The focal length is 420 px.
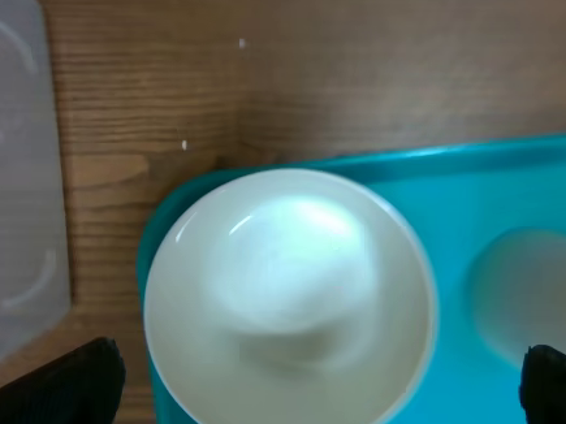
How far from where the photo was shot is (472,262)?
206mm

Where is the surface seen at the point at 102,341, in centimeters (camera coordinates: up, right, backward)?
(-2.7, -3.8, -9.3)

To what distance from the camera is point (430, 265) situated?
0.208m

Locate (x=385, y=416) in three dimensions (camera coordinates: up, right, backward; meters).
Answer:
(-0.086, 0.043, -0.172)

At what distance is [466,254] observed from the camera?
0.205 metres

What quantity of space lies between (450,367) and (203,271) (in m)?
0.135

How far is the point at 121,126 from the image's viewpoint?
217 mm

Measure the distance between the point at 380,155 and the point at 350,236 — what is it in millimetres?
41

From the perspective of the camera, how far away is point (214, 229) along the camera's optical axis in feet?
0.666

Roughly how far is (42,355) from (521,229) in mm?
254

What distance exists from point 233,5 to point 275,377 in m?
0.182

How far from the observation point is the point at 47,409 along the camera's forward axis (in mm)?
74

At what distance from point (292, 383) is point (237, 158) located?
113mm

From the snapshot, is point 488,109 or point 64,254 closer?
point 488,109

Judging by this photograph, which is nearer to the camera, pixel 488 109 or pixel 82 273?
pixel 488 109

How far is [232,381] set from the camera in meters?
0.195

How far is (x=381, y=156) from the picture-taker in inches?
7.80

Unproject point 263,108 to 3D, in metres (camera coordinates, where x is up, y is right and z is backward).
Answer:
(0.051, -0.009, -0.210)

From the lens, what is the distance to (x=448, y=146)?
204 millimetres

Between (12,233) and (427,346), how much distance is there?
20.8cm
